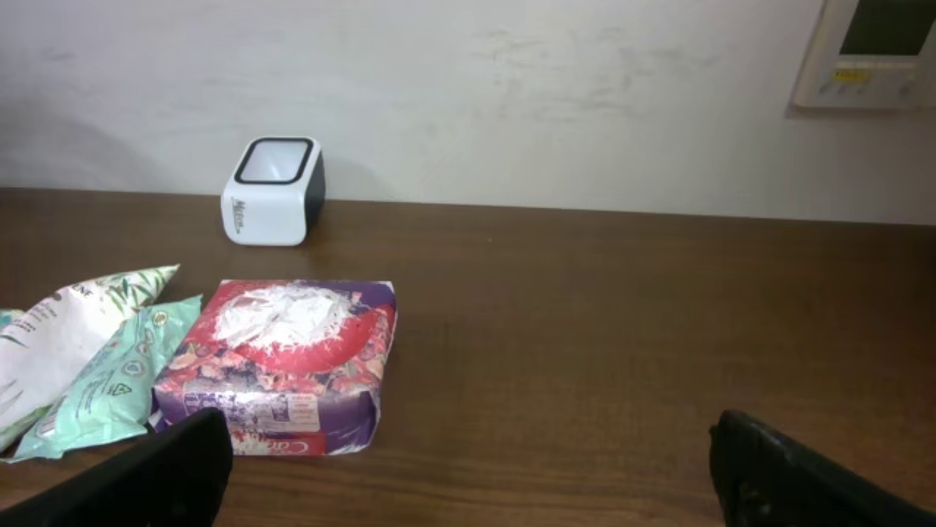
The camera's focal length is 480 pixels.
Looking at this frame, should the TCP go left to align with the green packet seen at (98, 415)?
Yes
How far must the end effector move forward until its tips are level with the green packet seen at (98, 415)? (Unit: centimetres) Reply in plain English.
The axial distance from the jaws to the green packet seen at (98, 415) is 13.8 centimetres.
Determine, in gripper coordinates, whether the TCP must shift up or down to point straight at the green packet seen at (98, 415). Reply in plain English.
In the tool frame, pointing straight at the green packet seen at (98, 415) requires the gripper to move down.
